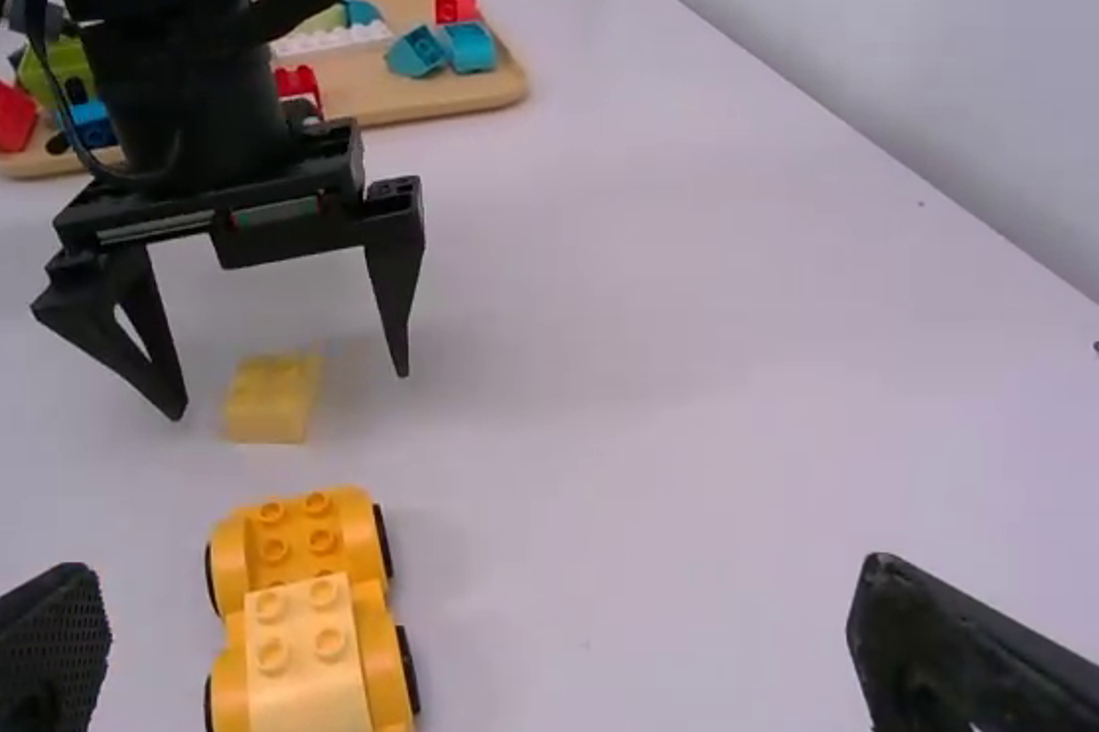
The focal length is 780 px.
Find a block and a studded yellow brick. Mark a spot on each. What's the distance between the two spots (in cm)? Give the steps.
Block: pixel (320, 531), depth ≈ 26.6 cm
Studded yellow brick: pixel (312, 685), depth ≈ 21.2 cm
Gap across the image ≈ 2.9 cm
Depth gap = 26.6 − 21.2 = 5.4 cm
Straight-line distance = √(gap across the image² + depth gap²) = √(2.9² + 5.4²) = 6.1 cm
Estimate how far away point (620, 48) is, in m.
0.64
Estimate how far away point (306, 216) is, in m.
0.26
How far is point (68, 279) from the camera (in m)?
0.28
